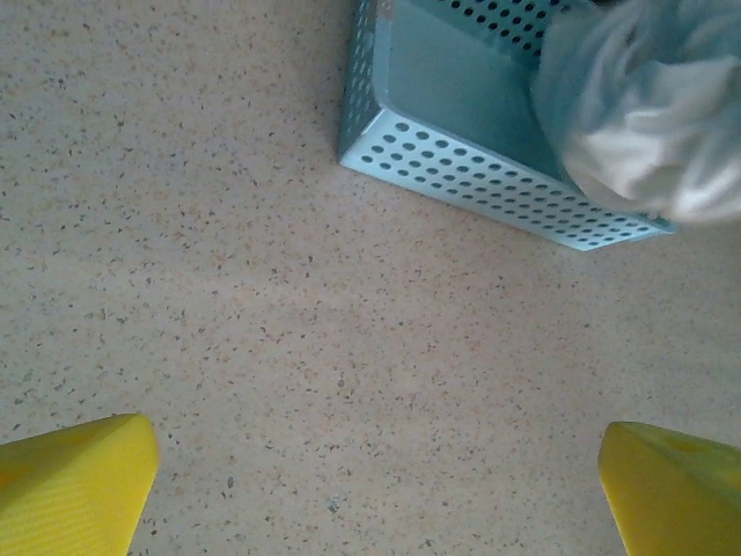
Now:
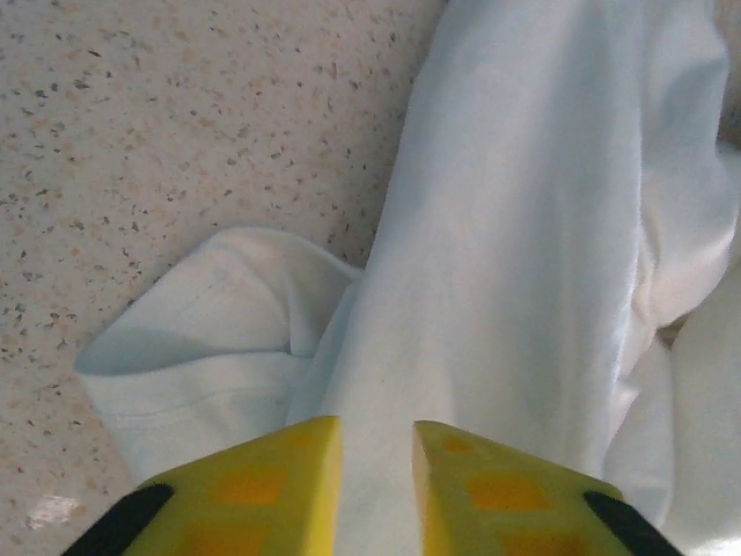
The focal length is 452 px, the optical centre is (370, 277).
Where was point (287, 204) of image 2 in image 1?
[72, 422]
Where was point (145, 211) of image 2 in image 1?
out of view
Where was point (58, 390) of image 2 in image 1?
out of view
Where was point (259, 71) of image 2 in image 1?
[39, 328]
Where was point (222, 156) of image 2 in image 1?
[10, 399]
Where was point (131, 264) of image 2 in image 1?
out of view
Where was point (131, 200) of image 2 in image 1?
out of view
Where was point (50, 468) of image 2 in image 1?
out of view
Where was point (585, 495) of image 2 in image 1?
on the gripper
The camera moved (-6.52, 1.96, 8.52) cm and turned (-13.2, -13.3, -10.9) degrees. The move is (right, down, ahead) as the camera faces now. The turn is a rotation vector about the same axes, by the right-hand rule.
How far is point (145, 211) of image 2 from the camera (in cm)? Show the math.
In image 1: out of view, so can't triangulate
Depth by eye ~ 15.5 cm
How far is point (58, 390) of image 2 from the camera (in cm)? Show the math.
In image 1: out of view, so can't triangulate
Depth by eye ~ 14.9 cm
